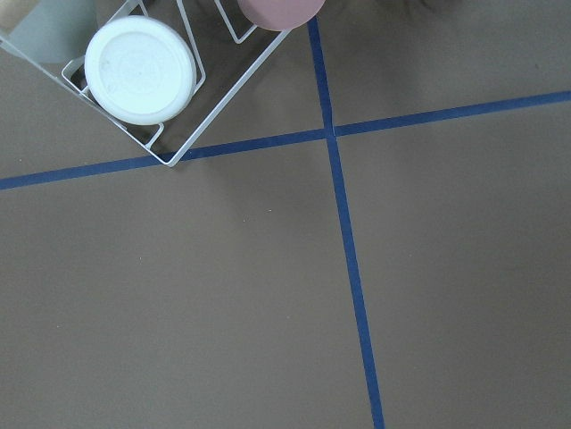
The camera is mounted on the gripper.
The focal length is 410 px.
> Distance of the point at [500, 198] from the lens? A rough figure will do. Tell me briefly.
Looks like 39 centimeters.
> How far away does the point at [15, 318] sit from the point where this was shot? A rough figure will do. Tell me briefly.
39 centimeters or so.
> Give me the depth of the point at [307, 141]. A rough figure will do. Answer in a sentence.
The point at [307, 141] sits about 39 centimeters away.
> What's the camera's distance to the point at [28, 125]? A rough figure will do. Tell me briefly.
Maybe 39 centimeters.
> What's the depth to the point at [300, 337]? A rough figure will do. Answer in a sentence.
I'd say 39 centimeters.
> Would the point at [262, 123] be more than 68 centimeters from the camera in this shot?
no
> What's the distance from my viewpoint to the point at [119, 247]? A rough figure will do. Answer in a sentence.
The depth is 39 centimeters.
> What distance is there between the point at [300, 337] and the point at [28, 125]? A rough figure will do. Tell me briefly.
Somewhere around 32 centimeters.
